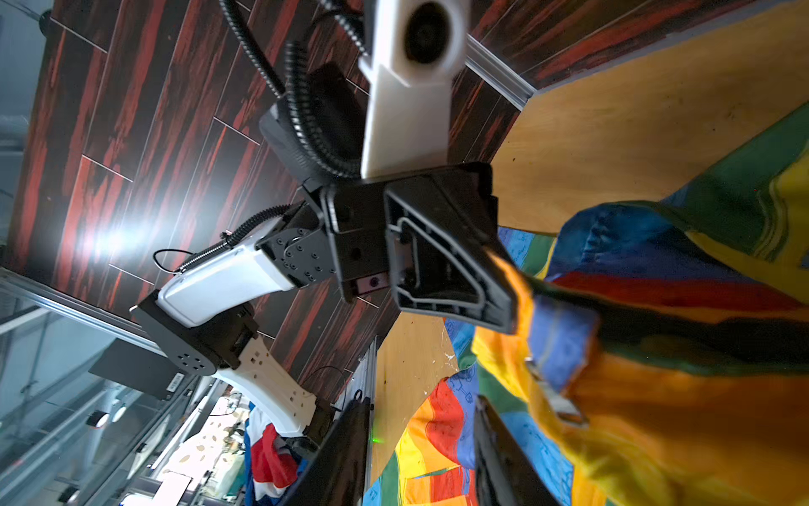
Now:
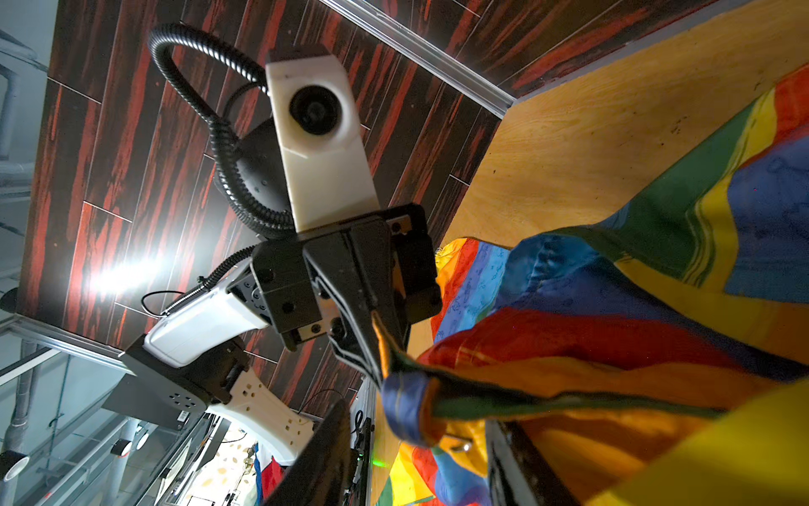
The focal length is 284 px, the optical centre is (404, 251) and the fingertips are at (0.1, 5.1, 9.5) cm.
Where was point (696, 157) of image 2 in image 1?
[769, 138]
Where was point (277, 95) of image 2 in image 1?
[401, 7]
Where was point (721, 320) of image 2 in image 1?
[800, 293]
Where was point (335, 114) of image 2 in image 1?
[443, 41]
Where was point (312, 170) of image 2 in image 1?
[400, 105]
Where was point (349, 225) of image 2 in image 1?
[427, 172]
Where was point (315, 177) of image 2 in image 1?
[400, 114]
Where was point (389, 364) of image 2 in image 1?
[529, 290]
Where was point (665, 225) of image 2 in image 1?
[730, 204]
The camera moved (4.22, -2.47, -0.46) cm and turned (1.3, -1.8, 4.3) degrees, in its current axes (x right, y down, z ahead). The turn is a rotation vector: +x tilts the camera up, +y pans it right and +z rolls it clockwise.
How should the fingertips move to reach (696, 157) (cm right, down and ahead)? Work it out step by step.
Match in image 1: (769, 138)
Lens distortion: small
Without the rotation = (769, 138) rotated by (-1.3, 1.8, -4.3) degrees = (780, 113)
Disparity in x = 780 - 696 = 84 px
Pixels from centre = 780 - 404 = 376 px
Depth = (focal length × move right - pixels from centre × move ahead) / disparity = (284 × 4.22 - 376 × (-0.46)) / 84 = (1198.48 - (-172.96)) / 84 = 1371.44 / 84 = 16.3 cm
Right of the camera ≈ 16.8 cm
Down from the camera ≈ -5.1 cm
From the fingertips = (right, down, depth) - fingertips = (16.8, -5.1, 16.3) - (0.1, 5.1, 9.5) = (16.7, -10.2, 6.8) cm
Would the fingertips close on that exact spot? no
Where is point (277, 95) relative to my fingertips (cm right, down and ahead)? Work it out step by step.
Match in image 1: (401, 7)
Lens distortion: small
Without the rotation = (401, 7) rotated by (-1.3, 1.8, -4.3) degrees = (392, 19)
Disparity in x = 392 - 277 = 115 px
Pixels from centre = 392 - 404 = -12 px
Depth = (focal length × move right - pixels from centre × move ahead) / disparity = (284 × 4.22 - (-12) × (-0.46)) / 115 = (1198.48 - 5.52) / 115 = 1192.96 / 115 = 10.4 cm
Right of the camera ≈ -4.7 cm
Down from the camera ≈ -5.4 cm
From the fingertips = (right, down, depth) - fingertips = (-4.7, -5.4, 10.4) - (0.1, 5.1, 9.5) = (-4.8, -10.5, 0.9) cm
Would the fingertips close on that exact spot? no
